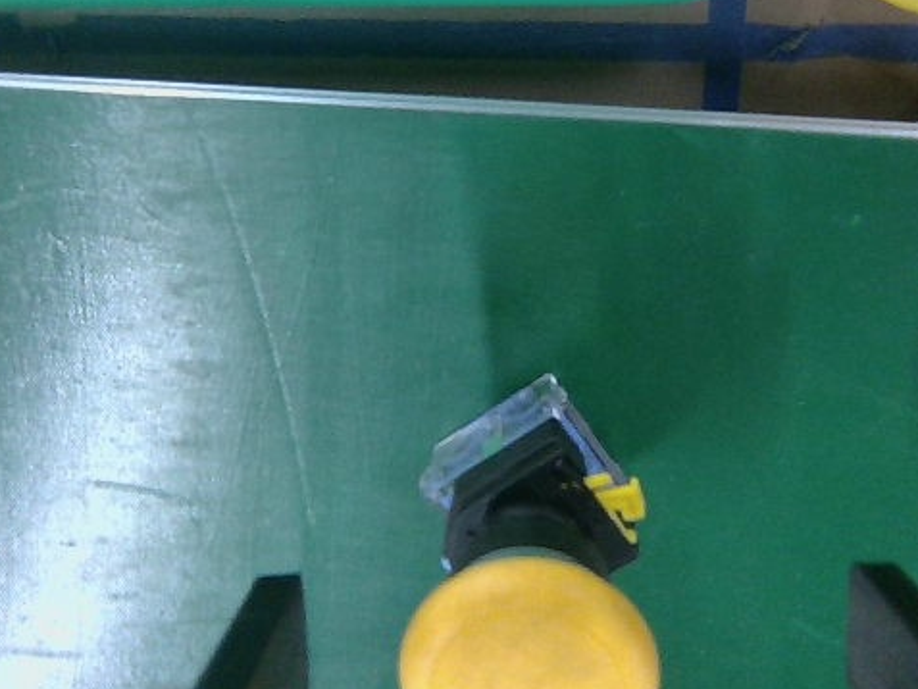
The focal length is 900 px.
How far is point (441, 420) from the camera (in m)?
0.196
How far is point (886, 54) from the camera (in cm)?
24.0
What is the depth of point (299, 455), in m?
0.198
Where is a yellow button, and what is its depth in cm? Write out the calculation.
Position in the image: (528, 641)
Opposite edges: (405, 641), (653, 641)
Span in the image = 653 - 405 = 248 px
Real span ~ 4.0 cm
Distance from the camera = focal length * real span / span in the image = 900 * 4.0 / 248 = 14.5 cm
